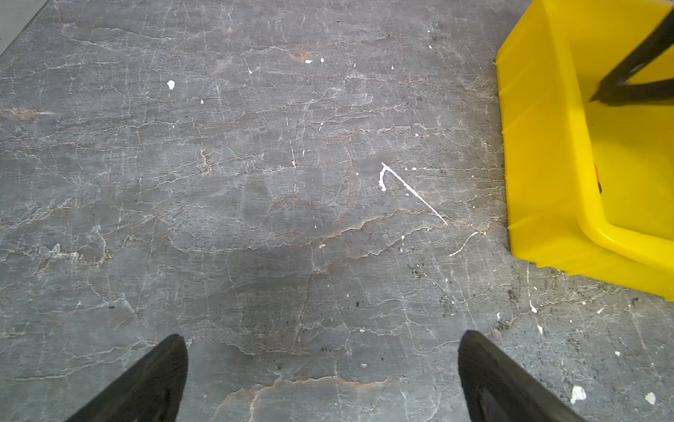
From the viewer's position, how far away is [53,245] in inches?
7.08

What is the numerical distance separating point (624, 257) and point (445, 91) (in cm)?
18.4

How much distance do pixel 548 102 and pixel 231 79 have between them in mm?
260

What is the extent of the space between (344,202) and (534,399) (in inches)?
6.49

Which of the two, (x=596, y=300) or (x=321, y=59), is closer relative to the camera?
(x=596, y=300)

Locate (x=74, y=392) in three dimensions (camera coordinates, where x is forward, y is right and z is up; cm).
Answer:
(15.5, -14.8, -9.5)

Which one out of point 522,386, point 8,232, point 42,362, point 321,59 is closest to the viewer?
point 522,386

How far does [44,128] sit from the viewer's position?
20.8 centimetres

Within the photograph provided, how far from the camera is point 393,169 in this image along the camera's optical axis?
239mm

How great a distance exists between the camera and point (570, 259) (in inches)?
7.74

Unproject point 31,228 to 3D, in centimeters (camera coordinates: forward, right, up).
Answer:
(18.1, -20.9, -1.1)

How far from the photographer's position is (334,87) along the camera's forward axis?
264mm

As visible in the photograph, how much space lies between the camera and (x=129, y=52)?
0.810 feet

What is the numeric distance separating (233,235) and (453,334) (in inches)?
6.48

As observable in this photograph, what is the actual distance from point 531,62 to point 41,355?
39.7cm

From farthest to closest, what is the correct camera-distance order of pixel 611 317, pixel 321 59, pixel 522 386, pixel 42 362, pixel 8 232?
1. pixel 321 59
2. pixel 611 317
3. pixel 8 232
4. pixel 42 362
5. pixel 522 386

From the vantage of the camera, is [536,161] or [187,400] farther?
[536,161]

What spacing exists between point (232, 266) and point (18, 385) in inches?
4.93

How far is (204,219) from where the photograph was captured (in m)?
0.201

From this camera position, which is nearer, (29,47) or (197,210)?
(197,210)

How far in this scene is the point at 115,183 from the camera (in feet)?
0.659

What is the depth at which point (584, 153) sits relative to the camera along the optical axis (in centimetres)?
17.9

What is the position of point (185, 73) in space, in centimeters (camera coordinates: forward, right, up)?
(24.7, -14.0, 11.9)
